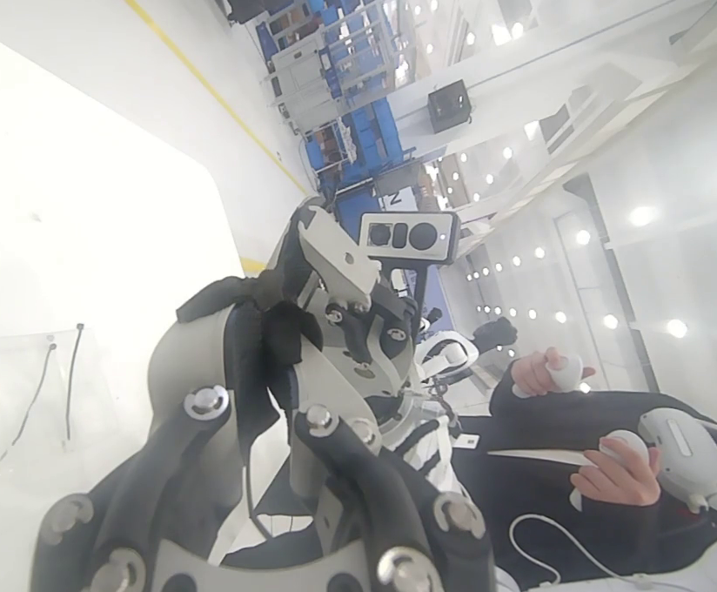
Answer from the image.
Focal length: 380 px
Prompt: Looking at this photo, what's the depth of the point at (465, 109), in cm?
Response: about 572.3 cm

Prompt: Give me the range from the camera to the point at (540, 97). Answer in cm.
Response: about 585.8 cm

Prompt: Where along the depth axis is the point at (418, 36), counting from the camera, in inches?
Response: about 237.4 in

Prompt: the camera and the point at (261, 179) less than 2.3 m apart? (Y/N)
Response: N

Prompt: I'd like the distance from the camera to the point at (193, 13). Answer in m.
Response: about 2.960 m

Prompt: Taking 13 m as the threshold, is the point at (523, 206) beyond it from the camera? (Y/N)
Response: N

